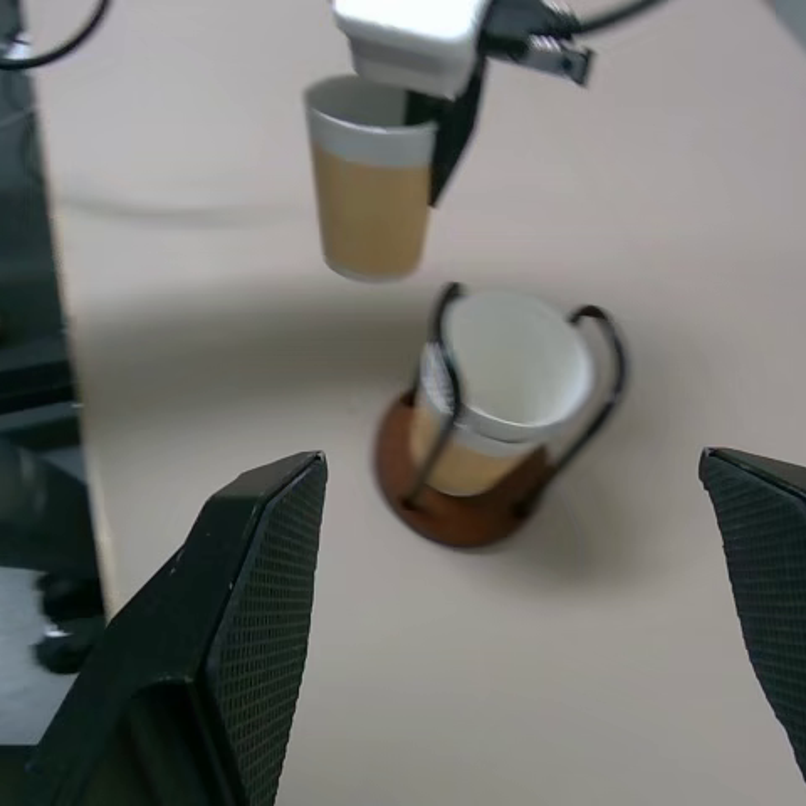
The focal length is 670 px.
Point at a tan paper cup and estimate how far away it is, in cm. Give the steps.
Location: (370, 158)
Endpoints: (316, 184), (430, 171)
Apparent size = √((430 - 316)² + (184 - 171)²) = 115 px
Real size ≈ 5.3 cm
Depth = focal length × real size / apparent size = 670 × 5.3 / 115 = 30.9 cm
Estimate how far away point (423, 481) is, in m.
0.324
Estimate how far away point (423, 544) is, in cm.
35.9
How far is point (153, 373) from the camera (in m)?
0.376
